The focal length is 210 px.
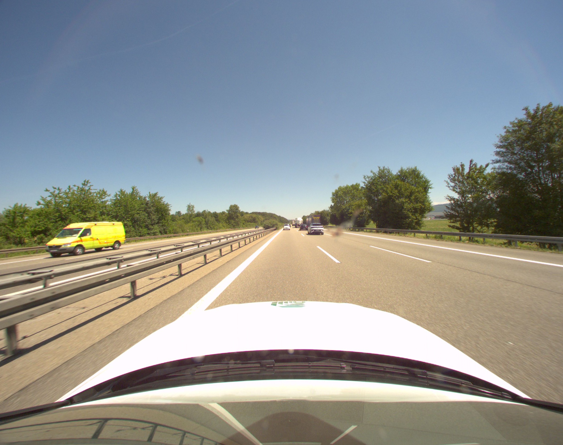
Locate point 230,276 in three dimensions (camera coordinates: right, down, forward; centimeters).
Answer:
(-160, 159, 612)

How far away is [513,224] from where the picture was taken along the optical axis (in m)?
15.1

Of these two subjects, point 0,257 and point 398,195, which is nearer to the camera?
point 0,257

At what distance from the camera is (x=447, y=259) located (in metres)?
8.57

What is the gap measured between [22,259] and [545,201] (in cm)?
3889

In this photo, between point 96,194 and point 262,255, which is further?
point 96,194

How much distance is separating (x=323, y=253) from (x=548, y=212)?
15.5 m

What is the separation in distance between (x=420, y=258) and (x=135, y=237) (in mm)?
25356

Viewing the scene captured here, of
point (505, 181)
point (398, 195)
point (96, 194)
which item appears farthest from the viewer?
point (398, 195)

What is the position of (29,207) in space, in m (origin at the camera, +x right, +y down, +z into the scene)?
(-25.60, -1.39, 21.11)

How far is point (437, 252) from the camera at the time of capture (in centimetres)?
1064

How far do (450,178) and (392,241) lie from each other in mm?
12413

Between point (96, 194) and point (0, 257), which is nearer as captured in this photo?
point (0, 257)

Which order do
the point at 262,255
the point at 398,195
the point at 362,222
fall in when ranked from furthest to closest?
the point at 362,222
the point at 398,195
the point at 262,255

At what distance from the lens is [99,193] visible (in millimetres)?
27771

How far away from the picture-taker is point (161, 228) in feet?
136

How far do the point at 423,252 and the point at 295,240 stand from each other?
425 inches

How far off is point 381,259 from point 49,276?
10.1 m

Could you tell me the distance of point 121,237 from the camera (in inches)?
800

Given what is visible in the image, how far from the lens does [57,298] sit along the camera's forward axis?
9.27 feet

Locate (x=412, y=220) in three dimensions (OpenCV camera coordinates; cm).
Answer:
(1835, -18, 3053)

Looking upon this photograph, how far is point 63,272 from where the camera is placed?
5.09m

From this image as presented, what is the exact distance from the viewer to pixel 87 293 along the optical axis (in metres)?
3.20
